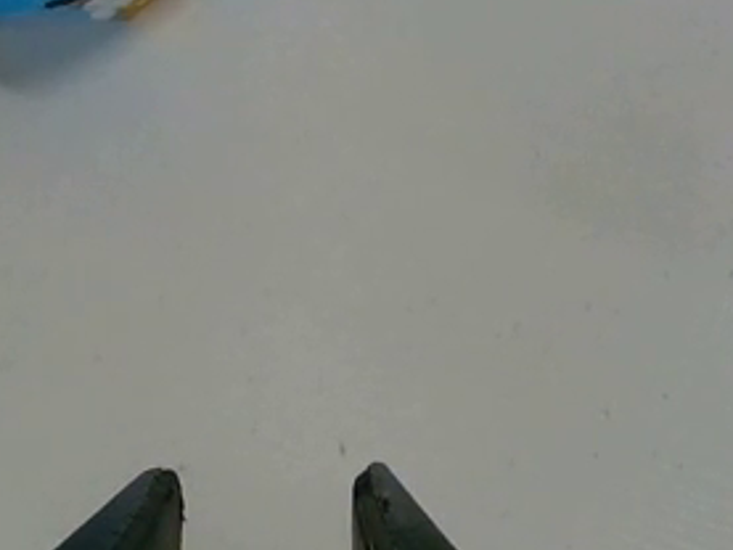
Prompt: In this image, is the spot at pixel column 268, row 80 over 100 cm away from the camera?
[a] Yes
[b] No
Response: [b] No

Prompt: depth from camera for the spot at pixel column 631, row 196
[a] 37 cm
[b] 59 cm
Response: [a] 37 cm

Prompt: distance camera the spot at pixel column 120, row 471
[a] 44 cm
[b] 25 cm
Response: [a] 44 cm

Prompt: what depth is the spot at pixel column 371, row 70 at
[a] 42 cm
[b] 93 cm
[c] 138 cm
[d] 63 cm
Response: [a] 42 cm

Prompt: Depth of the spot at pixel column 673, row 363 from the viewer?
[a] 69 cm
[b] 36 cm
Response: [b] 36 cm

